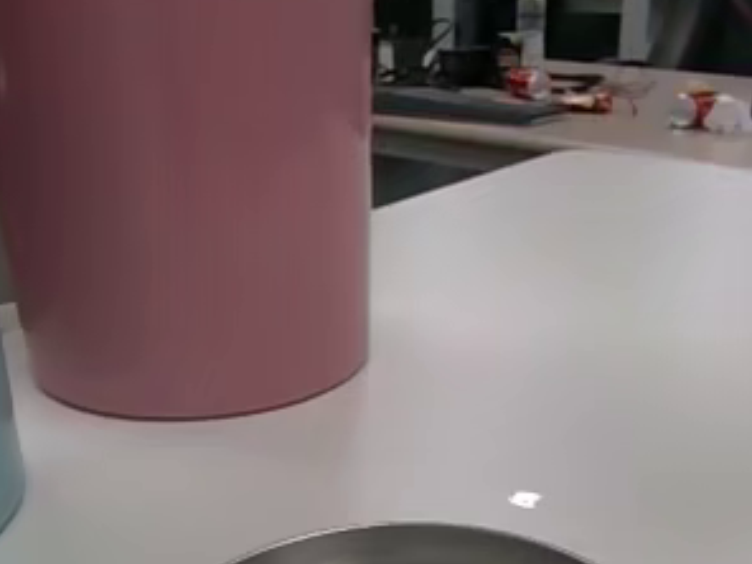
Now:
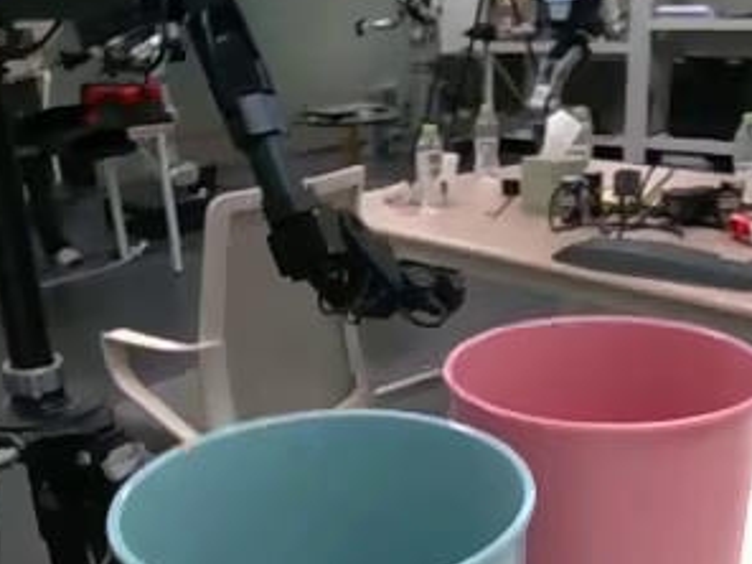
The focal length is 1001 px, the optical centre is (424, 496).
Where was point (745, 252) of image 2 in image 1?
[521, 102]
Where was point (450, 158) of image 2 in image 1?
hidden
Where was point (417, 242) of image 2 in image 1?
hidden
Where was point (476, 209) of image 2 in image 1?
hidden
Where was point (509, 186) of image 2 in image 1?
hidden
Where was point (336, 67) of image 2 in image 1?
out of view
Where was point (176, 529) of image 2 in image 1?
out of view
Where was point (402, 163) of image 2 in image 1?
hidden
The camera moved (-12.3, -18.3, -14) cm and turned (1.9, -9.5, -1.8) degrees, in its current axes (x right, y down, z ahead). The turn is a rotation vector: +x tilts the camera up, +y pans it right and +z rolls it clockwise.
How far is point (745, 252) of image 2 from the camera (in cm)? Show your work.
In image 1: (521, 102)
Lens distortion: small
Corrected for the turn = (521, 102) rotated by (-1.9, 9.5, 1.8) degrees = (703, 134)
Parallax in y = 134 - 252 = -118 px
Pixels from centre = 134 - 496 = -362 px
Depth = (focal length × move down - pixels from centre × move ahead) / parallax = (1001 × (-18.3) - (-362) × (-14)) / (-118) = (-18318.3 - 5068) / (-118) = -23386.3 / (-118) = 198.2 cm
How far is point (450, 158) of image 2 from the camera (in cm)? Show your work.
In image 1: hidden, so can't triangulate
Depth by eye ≈ 257.7 cm
